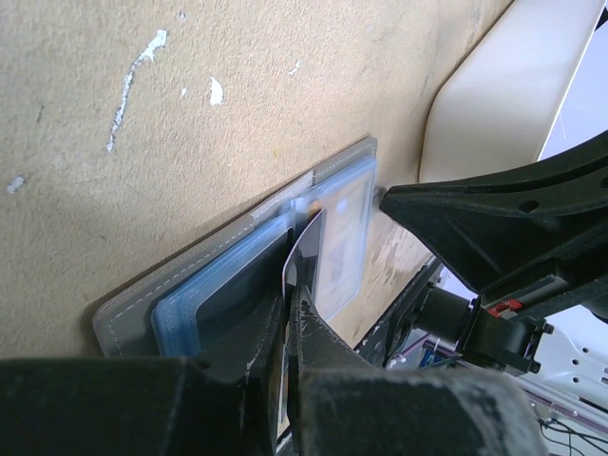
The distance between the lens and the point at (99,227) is 3.4 in.
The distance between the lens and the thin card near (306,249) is 6.3 in.
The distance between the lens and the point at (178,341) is 4.4 in.
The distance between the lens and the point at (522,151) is 9.4 in.
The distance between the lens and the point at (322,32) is 5.2 in.
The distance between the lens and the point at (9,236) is 2.8 in.
